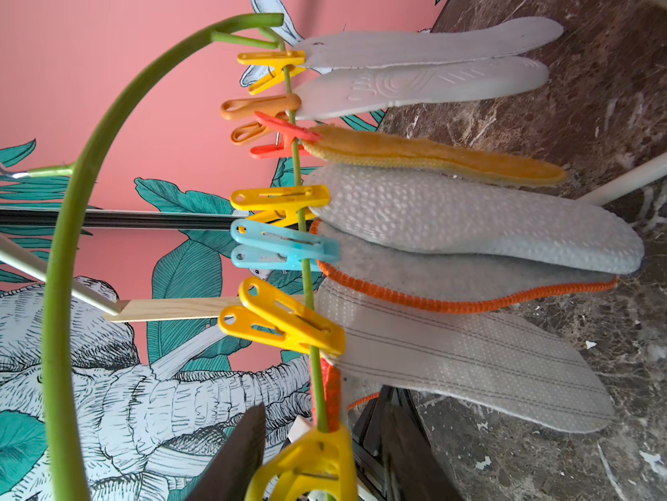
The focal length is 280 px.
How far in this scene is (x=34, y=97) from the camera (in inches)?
19.36

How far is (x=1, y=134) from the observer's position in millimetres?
541

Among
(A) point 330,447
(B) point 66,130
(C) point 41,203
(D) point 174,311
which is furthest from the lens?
(C) point 41,203

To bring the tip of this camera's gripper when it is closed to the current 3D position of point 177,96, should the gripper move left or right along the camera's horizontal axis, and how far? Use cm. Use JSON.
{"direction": "left", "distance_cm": 29.9}

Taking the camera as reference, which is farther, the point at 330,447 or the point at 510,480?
the point at 510,480

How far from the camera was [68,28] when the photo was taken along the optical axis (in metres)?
0.41

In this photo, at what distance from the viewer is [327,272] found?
0.13 meters

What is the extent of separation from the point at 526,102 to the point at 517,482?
0.39 m

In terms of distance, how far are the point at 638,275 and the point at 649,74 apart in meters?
0.14

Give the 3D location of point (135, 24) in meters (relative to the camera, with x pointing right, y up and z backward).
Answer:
(-0.305, 0.322, -0.423)

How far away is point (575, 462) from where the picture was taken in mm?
265

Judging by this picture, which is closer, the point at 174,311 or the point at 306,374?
the point at 174,311

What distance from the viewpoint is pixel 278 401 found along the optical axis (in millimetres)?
764

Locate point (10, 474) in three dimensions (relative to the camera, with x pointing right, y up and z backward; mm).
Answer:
(-684, -440, -545)

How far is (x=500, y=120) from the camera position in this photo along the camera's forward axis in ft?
1.13

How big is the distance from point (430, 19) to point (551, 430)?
1.826 feet

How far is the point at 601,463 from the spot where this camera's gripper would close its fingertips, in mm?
303

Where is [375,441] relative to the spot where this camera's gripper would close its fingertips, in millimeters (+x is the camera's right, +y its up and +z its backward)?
(43, -116, -170)

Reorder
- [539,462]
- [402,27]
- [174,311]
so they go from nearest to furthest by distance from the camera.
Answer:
[539,462] < [174,311] < [402,27]

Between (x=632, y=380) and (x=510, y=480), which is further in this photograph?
(x=510, y=480)

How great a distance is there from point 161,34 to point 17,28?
0.20 metres

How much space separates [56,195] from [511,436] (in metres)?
1.05

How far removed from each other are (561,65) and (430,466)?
0.36m

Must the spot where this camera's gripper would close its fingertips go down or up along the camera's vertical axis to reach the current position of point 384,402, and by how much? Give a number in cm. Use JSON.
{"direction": "down", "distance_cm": 9.1}

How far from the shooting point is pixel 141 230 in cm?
81.7

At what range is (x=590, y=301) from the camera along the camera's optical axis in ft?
0.84

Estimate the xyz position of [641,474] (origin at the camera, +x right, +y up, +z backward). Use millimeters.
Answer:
(237, -161, -223)
